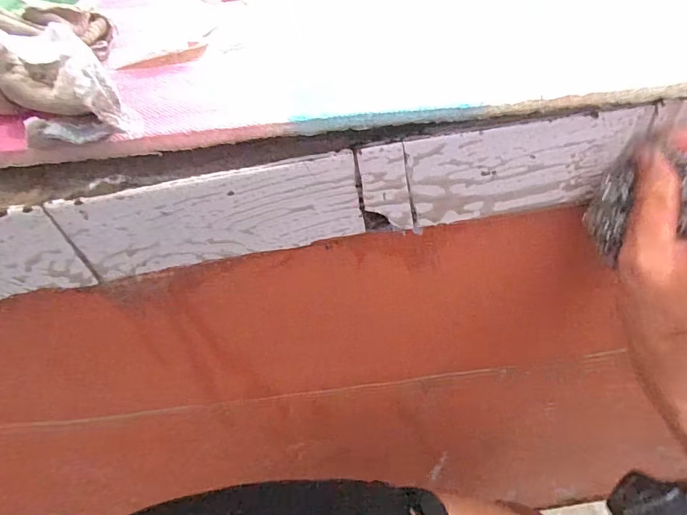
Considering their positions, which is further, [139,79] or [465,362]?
[465,362]

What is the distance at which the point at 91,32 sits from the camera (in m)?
0.273

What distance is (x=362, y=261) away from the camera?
0.926 feet

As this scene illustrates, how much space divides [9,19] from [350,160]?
0.607ft

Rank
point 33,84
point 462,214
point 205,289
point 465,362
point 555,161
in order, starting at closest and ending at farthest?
1. point 33,84
2. point 555,161
3. point 462,214
4. point 205,289
5. point 465,362

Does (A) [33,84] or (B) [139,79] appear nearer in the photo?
(A) [33,84]

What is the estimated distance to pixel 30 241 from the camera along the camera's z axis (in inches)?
9.51

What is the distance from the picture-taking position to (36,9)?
23.9cm

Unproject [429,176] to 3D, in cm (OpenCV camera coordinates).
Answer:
(4.6, -4.3, 23.6)

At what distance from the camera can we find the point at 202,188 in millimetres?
225

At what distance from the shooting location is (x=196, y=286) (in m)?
0.282

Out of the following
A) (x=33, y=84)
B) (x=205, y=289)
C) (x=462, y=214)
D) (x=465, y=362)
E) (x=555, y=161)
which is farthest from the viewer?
(x=465, y=362)

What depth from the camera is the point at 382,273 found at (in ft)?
0.958

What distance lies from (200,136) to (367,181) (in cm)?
8.4

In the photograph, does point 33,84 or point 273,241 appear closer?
point 33,84

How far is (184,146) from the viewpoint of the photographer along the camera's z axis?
21.6 cm

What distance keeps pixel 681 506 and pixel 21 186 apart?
0.358 meters

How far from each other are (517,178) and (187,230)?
0.181 meters

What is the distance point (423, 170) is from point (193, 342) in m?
0.199

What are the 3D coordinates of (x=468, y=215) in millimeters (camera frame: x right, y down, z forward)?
(73, -25, 259)

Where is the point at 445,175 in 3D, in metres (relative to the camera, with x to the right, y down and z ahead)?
(0.055, -0.044, 0.237)

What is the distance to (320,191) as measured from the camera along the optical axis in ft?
0.773

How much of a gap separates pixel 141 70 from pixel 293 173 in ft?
0.397
